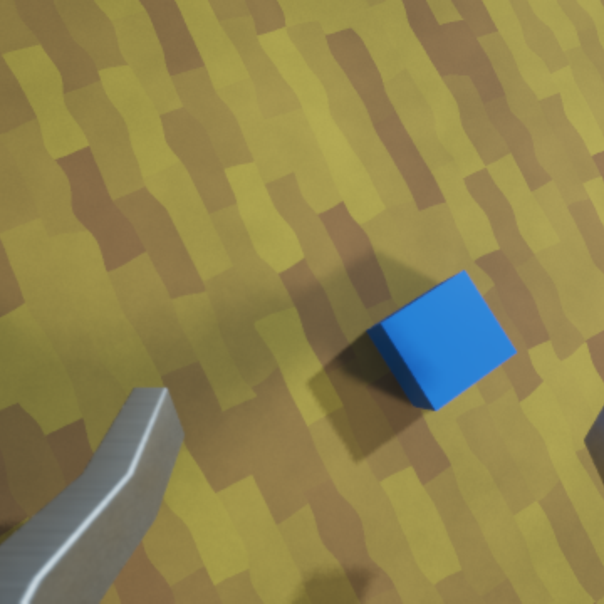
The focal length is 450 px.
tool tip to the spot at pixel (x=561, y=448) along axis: 1 inch
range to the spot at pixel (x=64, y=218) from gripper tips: 5 inches
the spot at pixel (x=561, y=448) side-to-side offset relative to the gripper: 3 inches right
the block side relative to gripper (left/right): right
